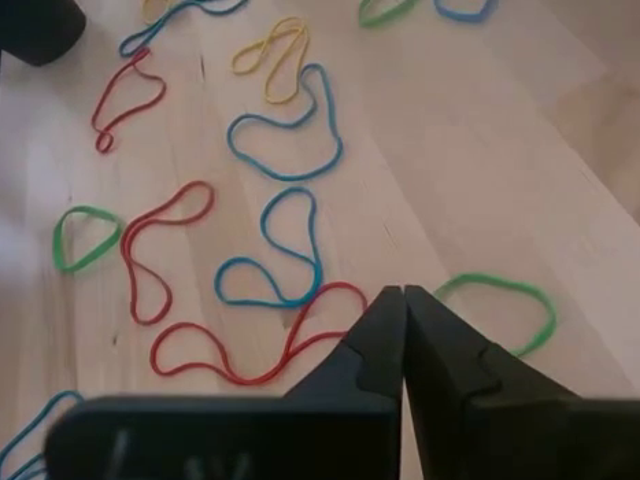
Prompt: Need to know if the surface at (437, 322) is further from the camera than the surface at (566, 15).
Response: no

Prompt: Need to know if the surface at (404, 50) is further from the camera than the surface at (188, 375).
Response: yes

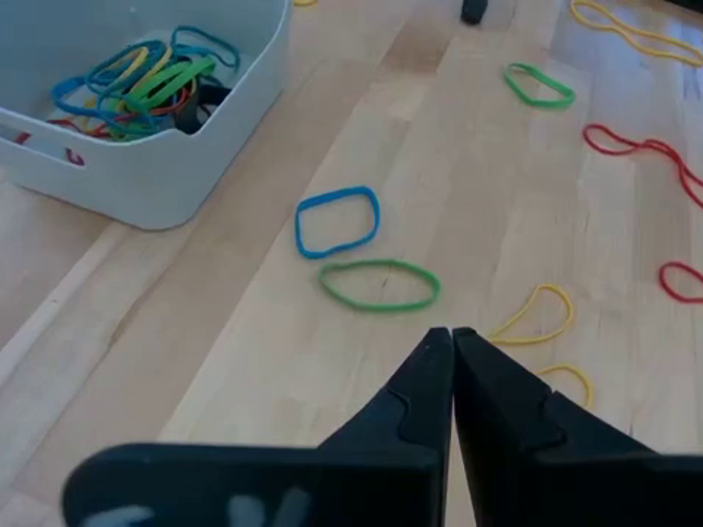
Prompt: Need to know if the surface at (413, 369) is further from the camera than the surface at (410, 212).
Response: no

Prompt: Need to know if the surface at (161, 59) is further from the camera than the surface at (368, 378).
Response: yes

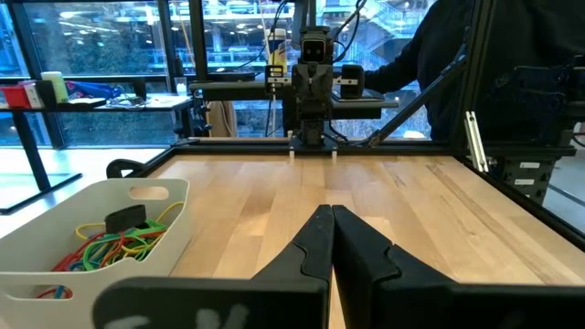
Prompt: Need to know if the surface at (364, 42) is further from the camera than the surface at (79, 207).
Response: yes

Prompt: Need to know if the surface at (22, 199) is further from the camera than the surface at (92, 178).
Response: no

